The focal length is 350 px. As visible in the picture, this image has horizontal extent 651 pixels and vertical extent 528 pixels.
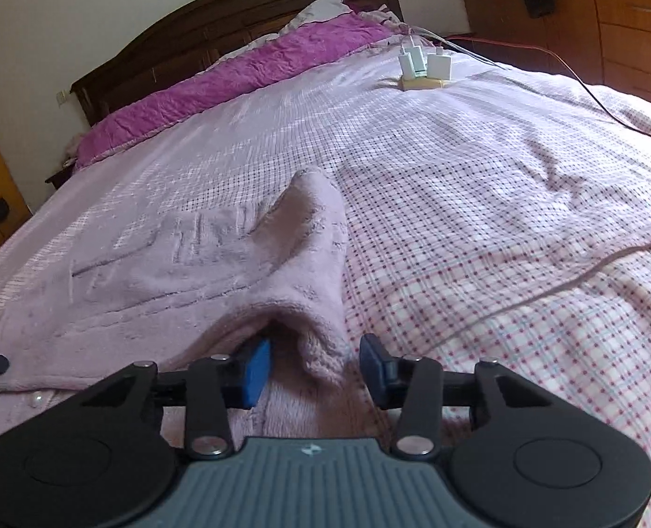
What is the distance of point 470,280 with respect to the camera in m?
0.173

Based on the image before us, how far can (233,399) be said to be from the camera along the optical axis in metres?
0.090

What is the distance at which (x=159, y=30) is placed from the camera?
5.105 feet

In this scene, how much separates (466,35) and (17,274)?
2.542m

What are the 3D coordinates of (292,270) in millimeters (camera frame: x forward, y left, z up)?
(184, 17, -3)

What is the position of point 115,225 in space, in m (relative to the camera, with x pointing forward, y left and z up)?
(0.431, 0.298, 0.055)

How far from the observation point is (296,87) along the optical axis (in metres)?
1.048

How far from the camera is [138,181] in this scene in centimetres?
61.0

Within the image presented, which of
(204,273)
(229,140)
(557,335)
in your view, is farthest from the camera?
(229,140)

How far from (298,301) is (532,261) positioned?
0.131 meters

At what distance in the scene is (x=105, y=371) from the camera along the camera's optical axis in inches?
7.49

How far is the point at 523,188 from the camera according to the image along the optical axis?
237 mm

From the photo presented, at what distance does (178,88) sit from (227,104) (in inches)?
13.65

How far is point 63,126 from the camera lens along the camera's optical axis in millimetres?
1760

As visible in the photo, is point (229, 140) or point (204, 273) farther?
point (229, 140)

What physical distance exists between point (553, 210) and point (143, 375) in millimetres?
252

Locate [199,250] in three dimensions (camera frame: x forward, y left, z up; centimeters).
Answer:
(28.3, 10.7, 1.1)

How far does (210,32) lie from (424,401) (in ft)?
7.224

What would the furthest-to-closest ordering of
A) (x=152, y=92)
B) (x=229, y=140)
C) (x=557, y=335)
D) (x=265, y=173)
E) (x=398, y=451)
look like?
1. (x=152, y=92)
2. (x=229, y=140)
3. (x=265, y=173)
4. (x=557, y=335)
5. (x=398, y=451)

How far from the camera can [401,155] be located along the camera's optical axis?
0.336 meters

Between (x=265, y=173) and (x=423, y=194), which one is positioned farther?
(x=265, y=173)

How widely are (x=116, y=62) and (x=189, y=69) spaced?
1.688 ft

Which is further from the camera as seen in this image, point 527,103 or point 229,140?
point 229,140
